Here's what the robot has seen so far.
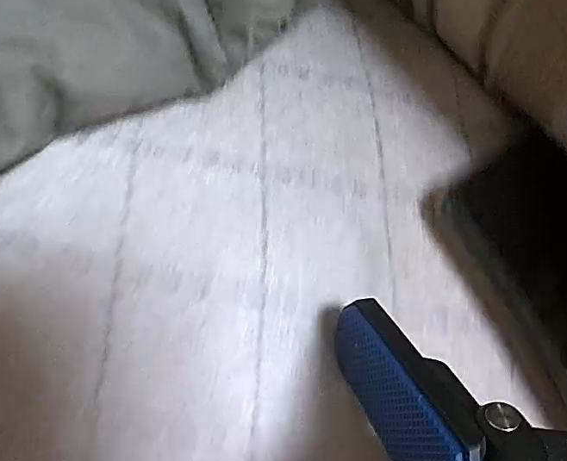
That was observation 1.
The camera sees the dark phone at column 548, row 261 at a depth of 13.5 cm.
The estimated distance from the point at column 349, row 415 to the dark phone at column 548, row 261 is 6.8 cm.
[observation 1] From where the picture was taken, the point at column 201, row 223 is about 12.8 cm away.
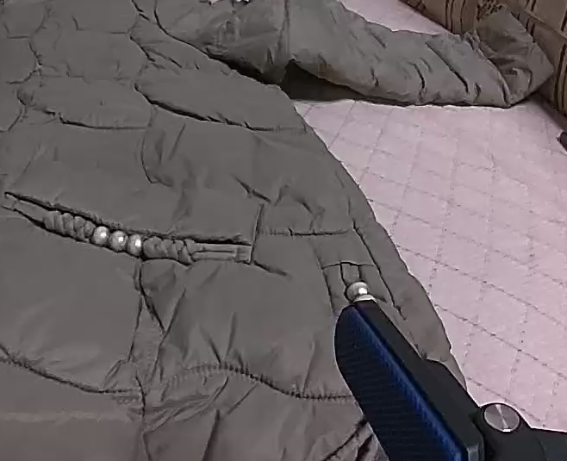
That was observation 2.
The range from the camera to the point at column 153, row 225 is 27.9 cm.
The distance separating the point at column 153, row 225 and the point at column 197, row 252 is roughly 3.0 cm.
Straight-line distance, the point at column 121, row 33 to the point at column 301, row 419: 42.1 cm.
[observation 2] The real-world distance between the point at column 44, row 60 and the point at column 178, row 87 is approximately 13.4 cm.
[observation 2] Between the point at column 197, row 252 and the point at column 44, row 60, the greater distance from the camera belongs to the point at column 44, row 60.
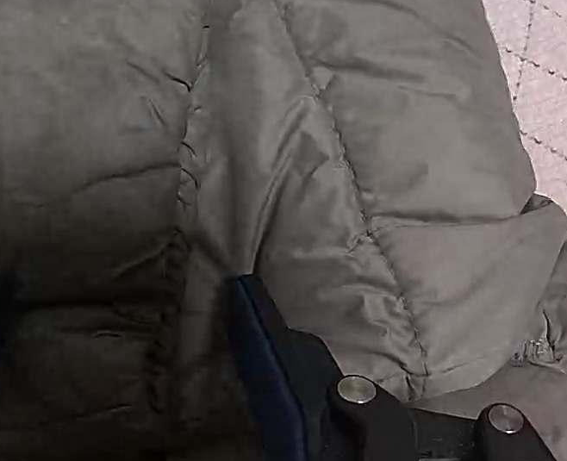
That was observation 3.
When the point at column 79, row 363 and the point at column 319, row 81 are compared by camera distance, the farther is the point at column 319, row 81.
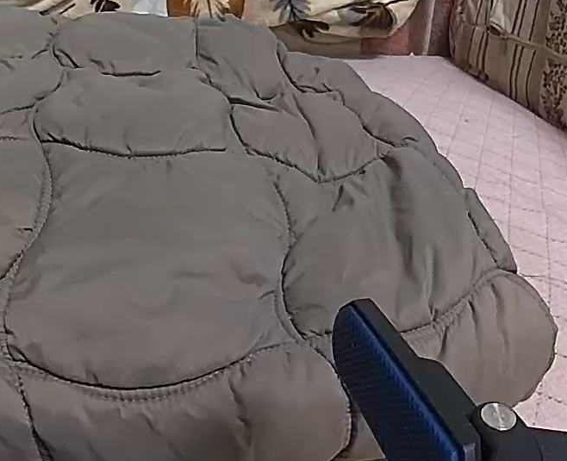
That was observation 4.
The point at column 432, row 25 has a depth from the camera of 82.8 cm.
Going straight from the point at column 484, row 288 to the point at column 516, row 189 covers 29.4 cm.
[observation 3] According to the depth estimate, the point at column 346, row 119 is 12.0 cm from the camera.
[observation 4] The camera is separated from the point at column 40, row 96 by 22.6 cm.
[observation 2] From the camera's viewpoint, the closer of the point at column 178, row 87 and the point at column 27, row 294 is the point at column 27, row 294.
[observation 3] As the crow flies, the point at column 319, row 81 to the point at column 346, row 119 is 1.2 cm.
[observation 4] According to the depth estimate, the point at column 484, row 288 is 20.8 cm from the camera.
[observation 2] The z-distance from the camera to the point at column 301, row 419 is 20.7 cm.
